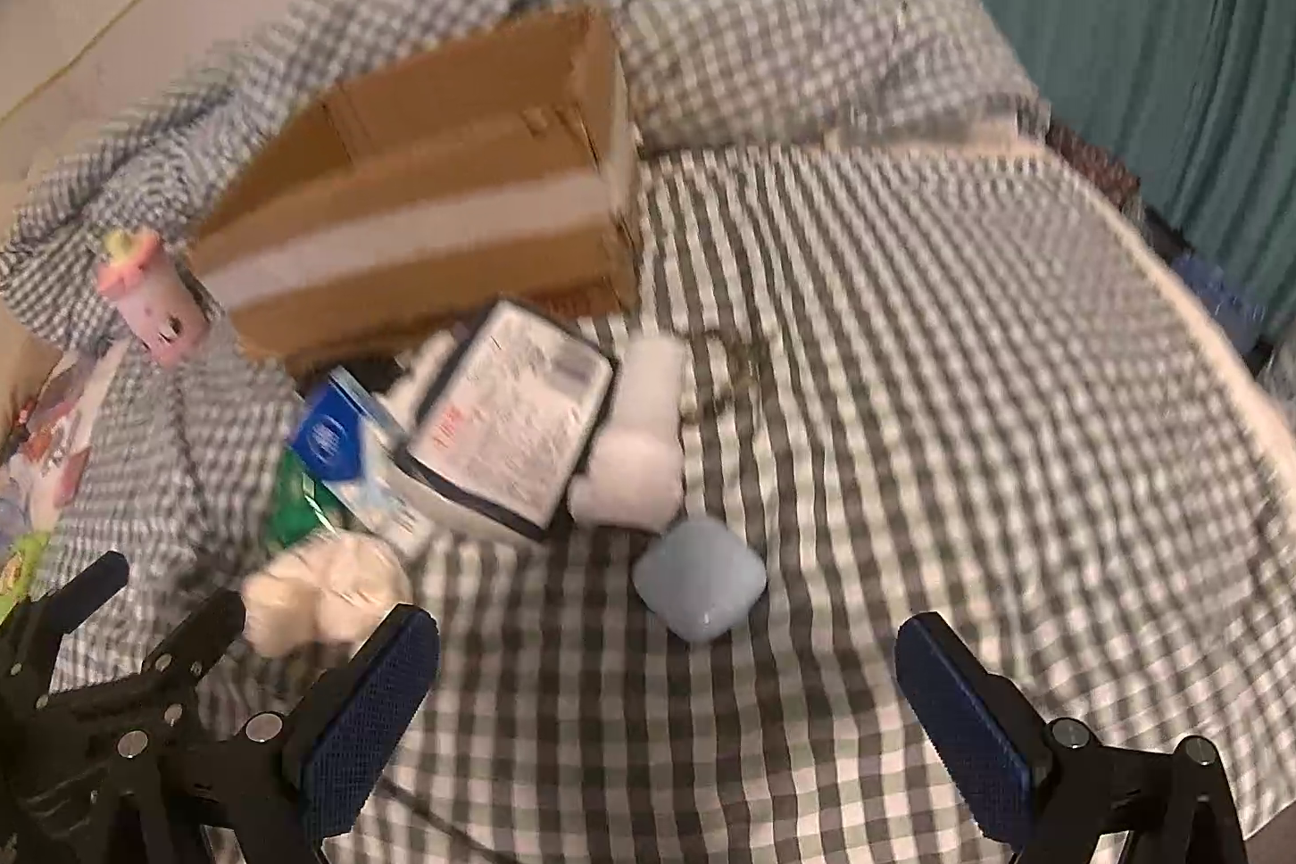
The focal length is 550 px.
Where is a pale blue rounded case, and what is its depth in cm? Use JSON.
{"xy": [702, 577], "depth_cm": 21.6}
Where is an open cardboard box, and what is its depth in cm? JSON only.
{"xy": [420, 211], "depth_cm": 23.3}
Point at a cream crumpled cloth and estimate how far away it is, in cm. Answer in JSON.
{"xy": [322, 586], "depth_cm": 21.5}
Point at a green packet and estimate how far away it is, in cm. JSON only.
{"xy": [295, 506], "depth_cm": 24.8}
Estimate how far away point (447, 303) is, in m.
0.286
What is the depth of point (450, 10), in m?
0.312
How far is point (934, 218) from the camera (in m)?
0.346
